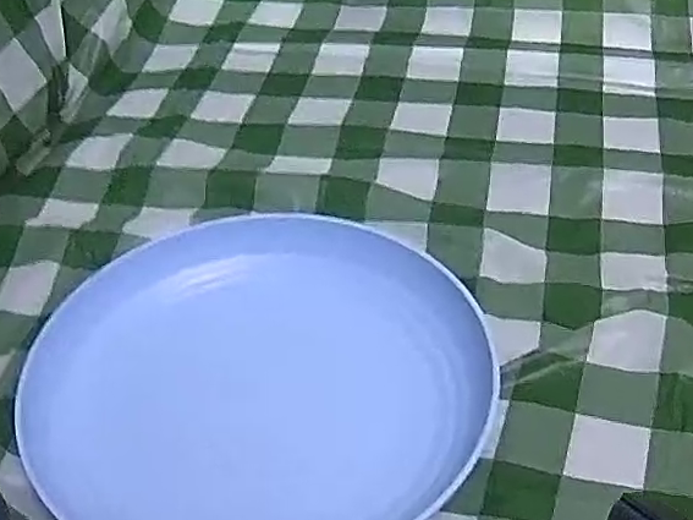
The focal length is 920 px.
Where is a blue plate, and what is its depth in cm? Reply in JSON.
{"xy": [252, 401], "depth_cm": 38.0}
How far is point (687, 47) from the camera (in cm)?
54.4
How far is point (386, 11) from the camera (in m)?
0.615
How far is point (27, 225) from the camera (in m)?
0.479
